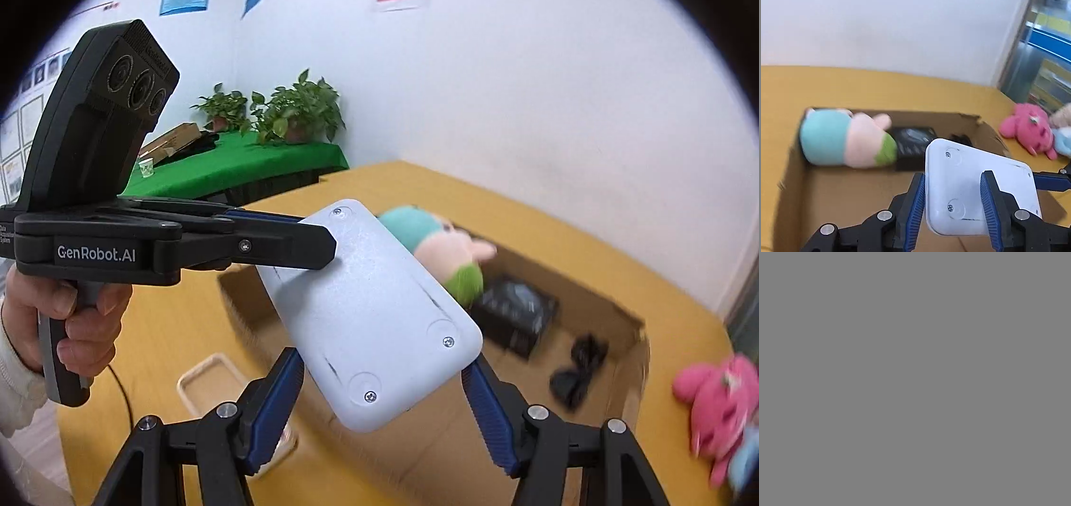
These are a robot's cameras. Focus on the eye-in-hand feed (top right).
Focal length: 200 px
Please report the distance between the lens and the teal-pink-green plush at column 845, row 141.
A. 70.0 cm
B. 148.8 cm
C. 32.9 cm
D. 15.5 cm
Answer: C
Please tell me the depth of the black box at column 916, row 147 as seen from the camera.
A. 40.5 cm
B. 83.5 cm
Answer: A
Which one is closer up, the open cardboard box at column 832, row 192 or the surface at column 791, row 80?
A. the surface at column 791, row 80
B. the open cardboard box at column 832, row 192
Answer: B
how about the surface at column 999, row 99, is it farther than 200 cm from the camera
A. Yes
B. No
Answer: B
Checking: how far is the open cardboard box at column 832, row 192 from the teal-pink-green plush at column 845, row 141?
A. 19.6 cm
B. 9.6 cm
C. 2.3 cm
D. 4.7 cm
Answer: B
